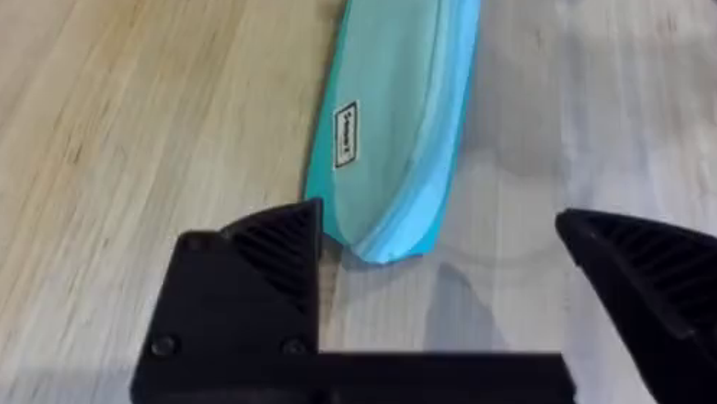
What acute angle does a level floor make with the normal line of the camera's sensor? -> 64°.
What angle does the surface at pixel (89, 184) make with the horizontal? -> 0°.
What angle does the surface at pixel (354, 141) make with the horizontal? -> 68°.
